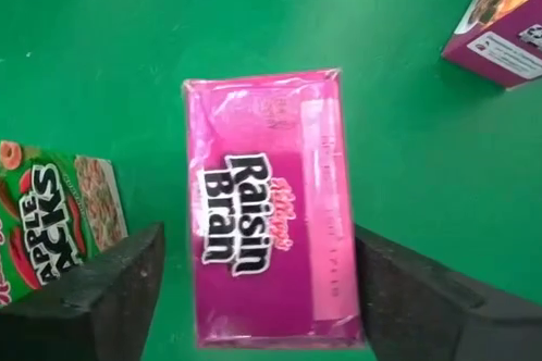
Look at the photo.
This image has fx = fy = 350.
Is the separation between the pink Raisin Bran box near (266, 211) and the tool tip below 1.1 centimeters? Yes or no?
no
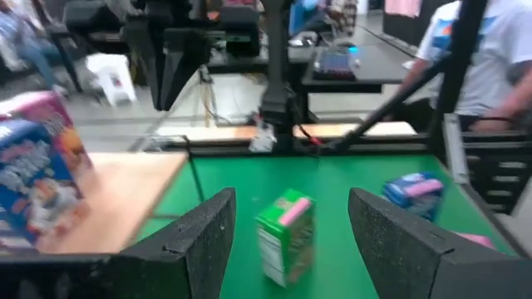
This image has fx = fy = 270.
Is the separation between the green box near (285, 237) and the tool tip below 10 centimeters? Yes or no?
no
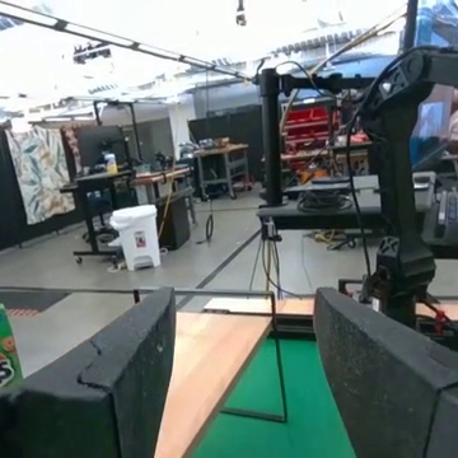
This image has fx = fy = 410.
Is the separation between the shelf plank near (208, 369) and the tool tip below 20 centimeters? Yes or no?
no
